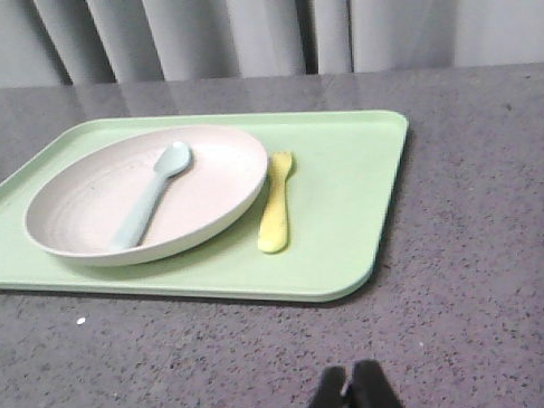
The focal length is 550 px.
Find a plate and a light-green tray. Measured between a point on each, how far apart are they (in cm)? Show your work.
Plate: at (77, 211), depth ≈ 47.3 cm
Light-green tray: at (347, 151), depth ≈ 51.4 cm
Difference in the image plane ≈ 23.8 cm
Depth difference = 51.4 − 47.3 = 4.1 cm
Distance = √(difference in the image plane² + depth difference²) = √(23.8² + 4.1²) = 24.2 cm
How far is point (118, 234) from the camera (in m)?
0.431
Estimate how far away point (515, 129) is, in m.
0.510
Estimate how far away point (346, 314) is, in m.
0.350
